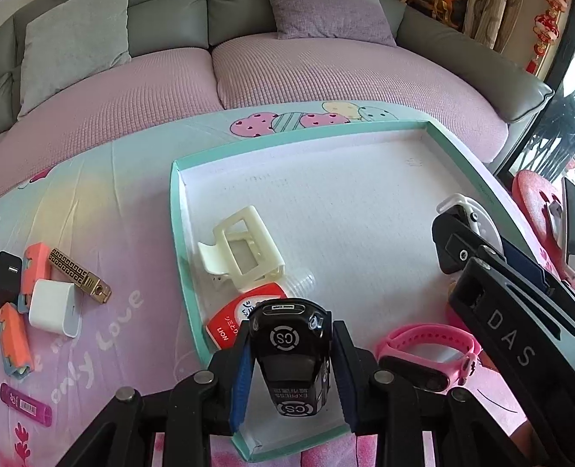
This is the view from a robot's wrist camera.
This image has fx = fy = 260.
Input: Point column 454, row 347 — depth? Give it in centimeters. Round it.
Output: 14 centimeters
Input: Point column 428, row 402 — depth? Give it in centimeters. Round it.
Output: 6 centimeters
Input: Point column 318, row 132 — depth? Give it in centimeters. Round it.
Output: 24 centimeters
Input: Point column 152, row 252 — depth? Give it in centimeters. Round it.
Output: 19 centimeters
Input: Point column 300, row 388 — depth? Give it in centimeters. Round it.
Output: 10 centimeters
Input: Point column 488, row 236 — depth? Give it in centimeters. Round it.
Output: 13 centimeters
